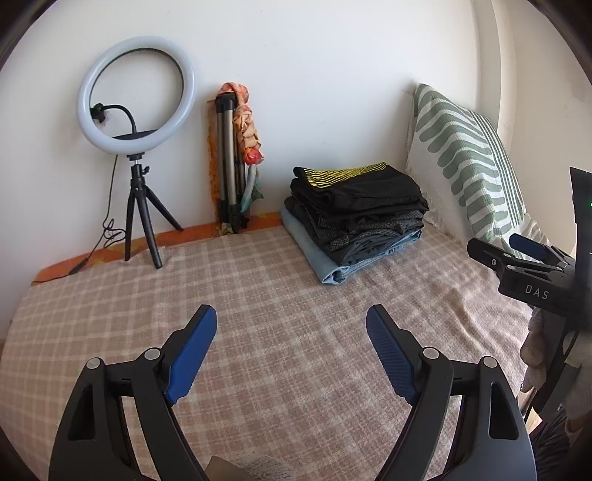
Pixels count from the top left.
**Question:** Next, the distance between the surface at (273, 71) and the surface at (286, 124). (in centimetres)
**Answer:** 13.6 centimetres

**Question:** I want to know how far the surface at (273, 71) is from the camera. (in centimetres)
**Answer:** 39.8 centimetres

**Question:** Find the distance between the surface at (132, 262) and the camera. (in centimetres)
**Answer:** 38.9 centimetres

